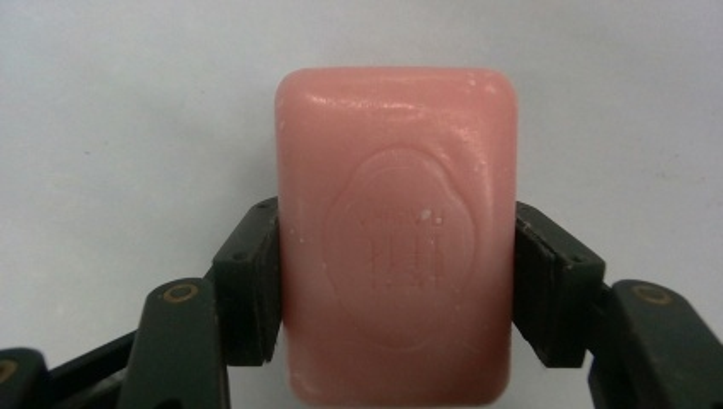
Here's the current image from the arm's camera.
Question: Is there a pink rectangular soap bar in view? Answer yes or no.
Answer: Yes

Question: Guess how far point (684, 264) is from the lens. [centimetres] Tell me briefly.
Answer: Approximately 11.2 centimetres.

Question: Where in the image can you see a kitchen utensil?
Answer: This photo doesn't show any kitchen utensil.

